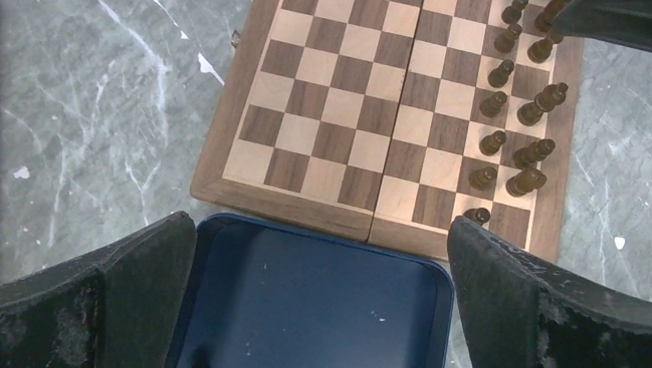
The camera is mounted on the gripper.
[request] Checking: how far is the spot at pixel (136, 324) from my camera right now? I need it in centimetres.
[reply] Approximately 10.9 centimetres.
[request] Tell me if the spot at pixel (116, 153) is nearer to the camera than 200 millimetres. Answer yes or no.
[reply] No.
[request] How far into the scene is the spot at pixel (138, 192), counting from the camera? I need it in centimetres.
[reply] Maybe 36.6 centimetres.
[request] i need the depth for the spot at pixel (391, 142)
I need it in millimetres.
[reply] Roughly 346 millimetres from the viewpoint.
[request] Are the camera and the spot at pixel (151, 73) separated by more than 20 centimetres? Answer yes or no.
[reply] Yes.
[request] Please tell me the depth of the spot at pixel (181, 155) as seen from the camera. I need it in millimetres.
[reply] The spot at pixel (181, 155) sits about 372 millimetres away.
